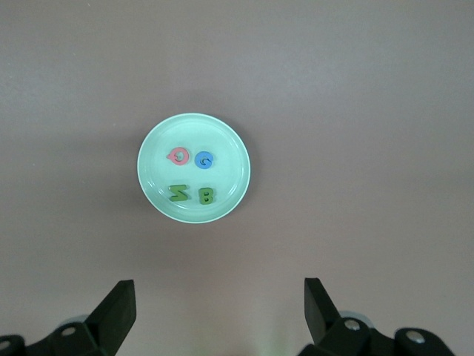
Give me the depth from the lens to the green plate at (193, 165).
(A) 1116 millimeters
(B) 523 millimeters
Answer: B
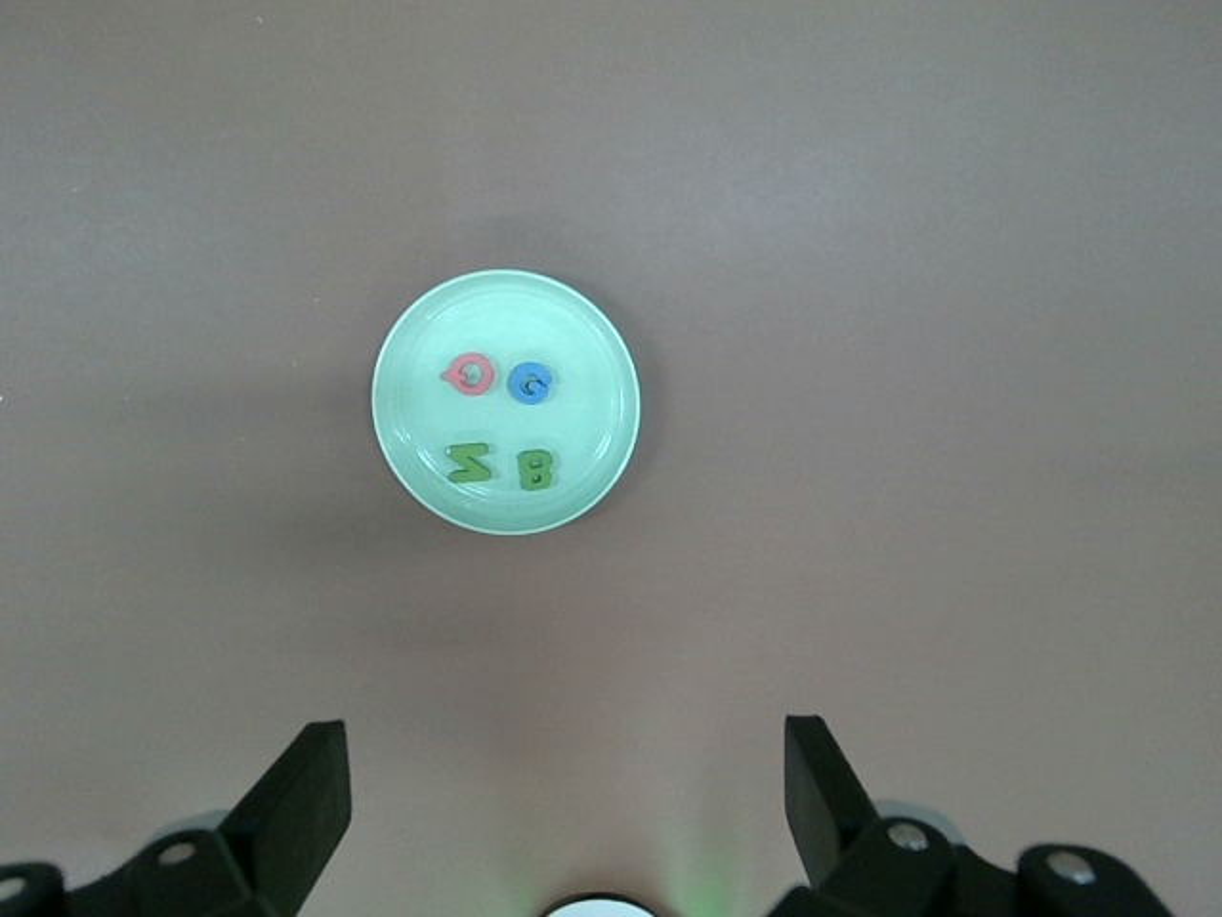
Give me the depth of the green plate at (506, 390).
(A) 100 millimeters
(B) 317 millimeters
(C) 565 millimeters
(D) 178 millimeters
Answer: C
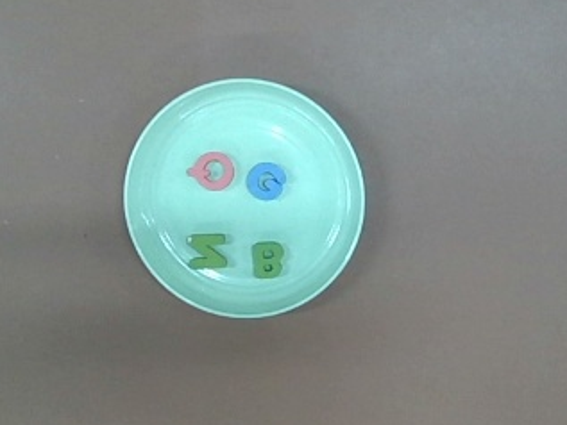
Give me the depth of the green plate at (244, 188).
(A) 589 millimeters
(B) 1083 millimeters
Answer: A
